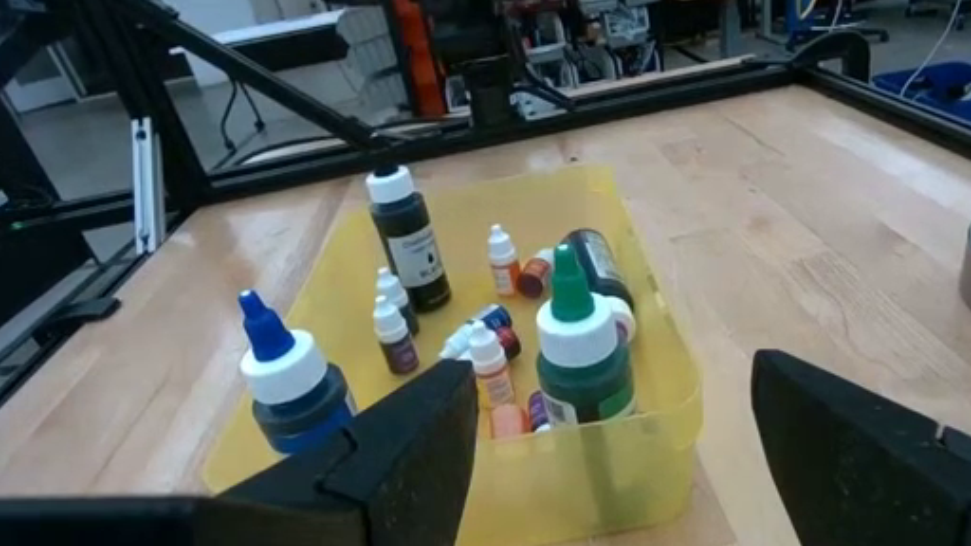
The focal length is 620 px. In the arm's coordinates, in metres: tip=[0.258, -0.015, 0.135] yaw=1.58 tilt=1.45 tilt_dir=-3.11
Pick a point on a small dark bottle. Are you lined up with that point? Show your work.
Small dark bottle: pixel (397, 201)
Spot straight below the gripper: below the image
Gap right in the image ≈ -0.117 m
Gap up in the image ≈ 0.255 m
Image right, in the arm's axes = (cos(yaw), sin(yaw)) = (cos(1.58), sin(1.58)) = (-0.009, 1.000)
Image up, in the arm's axes = (-sin(yaw), cos(yaw)) = (-1.000, -0.009)
Move = gap right × image right + gap up × image up = -0.117 × (-0.009, 1.000) + 0.255 × (-1.000, -0.009) = (-0.254, -0.119) m
New position = tip + move = (0.258, -0.015) + (-0.254, -0.119) = (0.004, -0.134) m
Distance to move = √((-0.254)² + (-0.119)²) = 0.280 m
Lined up (within 0.02 m)? 0.280 ≥ 0.02, so no
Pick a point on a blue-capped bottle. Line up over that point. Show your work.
Blue-capped bottle: pixel (304, 408)
Spot straight below the gripper: below the image
Gap right in the image ≈ -0.107 m
Gap up in the image ≈ 0.074 m
Image right, in the arm's axes = (cos(yaw), sin(yaw)) = (cos(1.58), sin(1.58)) = (-0.009, 1.000)
Image up, in the arm's axes = (-sin(yaw), cos(yaw)) = (-1.000, -0.009)
Move = gap right × image right + gap up × image up = -0.107 × (-0.009, 1.000) + 0.074 × (-1.000, -0.009) = (-0.073, -0.108) m
New position = tip + move = (0.258, -0.015) + (-0.073, -0.108) = (0.185, -0.123) m
Distance to move = √((-0.073)² + (-0.108)²) = 0.130 m
Lined up before the move (within 0.02 m)? 0.130 ≥ 0.02, so no
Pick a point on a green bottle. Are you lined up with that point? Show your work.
Green bottle: pixel (586, 385)
Spot straight below the gripper: below the image
Gap right in the image ≈ -0.011 m
Gap up in the image ≈ 0.066 m
Image right, in the arm's axes = (cos(yaw), sin(yaw)) = (cos(1.58), sin(1.58)) = (-0.009, 1.000)
Image up, in the arm's axes = (-sin(yaw), cos(yaw)) = (-1.000, -0.009)
Move = gap right × image right + gap up × image up = -0.011 × (-0.009, 1.000) + 0.066 × (-1.000, -0.009) = (-0.066, -0.012) m
New position = tip + move = (0.258, -0.015) + (-0.066, -0.012) = (0.192, -0.027) m
Distance to move = √((-0.066)² + (-0.012)²) = 0.067 m
Lined up (within 0.02 m)? 0.067 ≥ 0.02, so no
